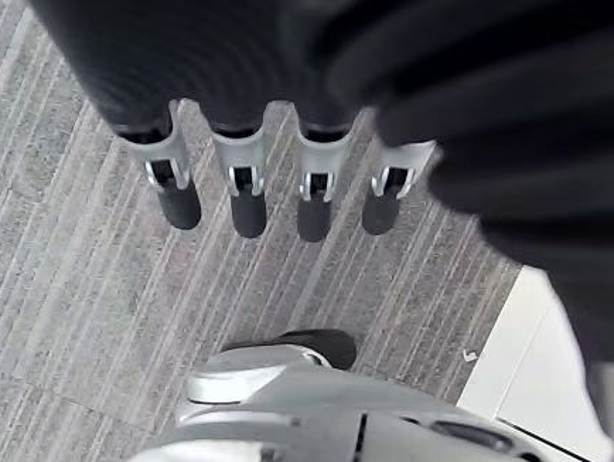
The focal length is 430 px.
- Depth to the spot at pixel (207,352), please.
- 50.2 centimeters.
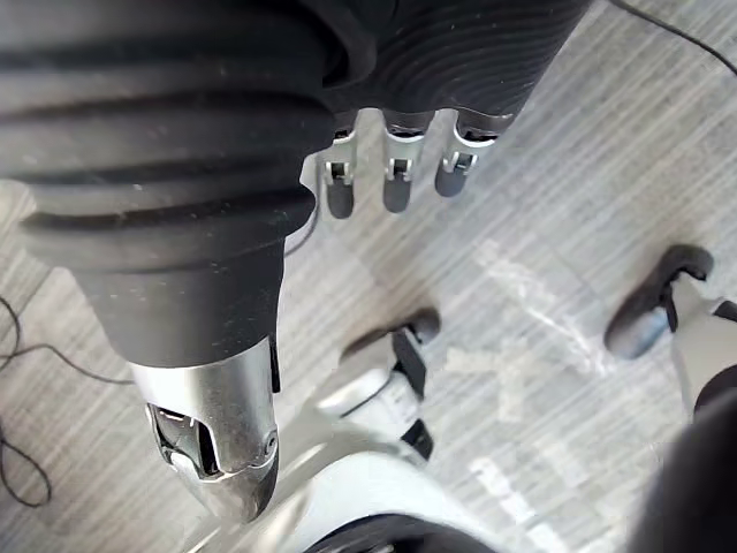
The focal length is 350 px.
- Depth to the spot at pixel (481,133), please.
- 12.3 centimeters.
